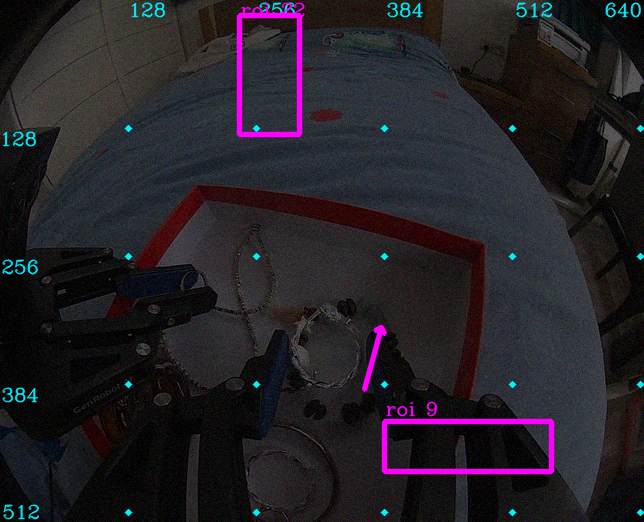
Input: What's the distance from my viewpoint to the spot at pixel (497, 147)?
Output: ~10.2 in
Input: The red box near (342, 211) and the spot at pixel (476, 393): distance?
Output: ~5.0 in
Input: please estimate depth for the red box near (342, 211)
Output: ~5.3 in
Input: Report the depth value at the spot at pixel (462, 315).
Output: ~4.4 in
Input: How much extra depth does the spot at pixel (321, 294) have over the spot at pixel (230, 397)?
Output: ~3.0 in
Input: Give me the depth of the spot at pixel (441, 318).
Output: ~4.9 in
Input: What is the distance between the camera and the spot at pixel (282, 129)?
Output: ~10.6 in
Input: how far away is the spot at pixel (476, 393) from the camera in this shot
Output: ~4.2 in
